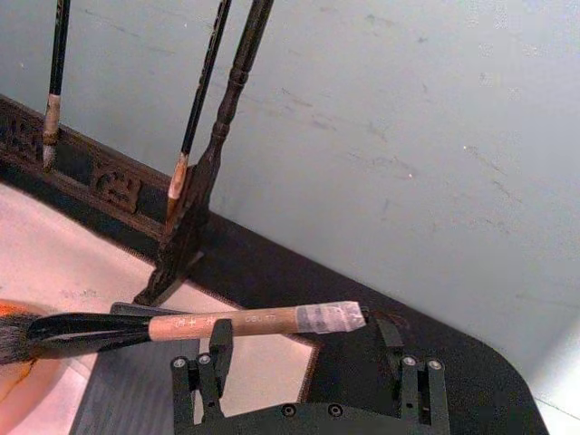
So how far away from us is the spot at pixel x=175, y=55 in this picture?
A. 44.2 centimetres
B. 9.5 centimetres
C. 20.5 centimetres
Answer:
A. 44.2 centimetres
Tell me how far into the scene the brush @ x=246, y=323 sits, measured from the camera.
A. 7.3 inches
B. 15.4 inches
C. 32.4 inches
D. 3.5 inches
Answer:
A. 7.3 inches
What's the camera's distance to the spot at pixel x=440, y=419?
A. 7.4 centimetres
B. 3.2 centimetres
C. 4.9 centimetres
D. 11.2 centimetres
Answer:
D. 11.2 centimetres
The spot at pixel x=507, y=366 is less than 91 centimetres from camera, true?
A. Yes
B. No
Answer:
A. Yes
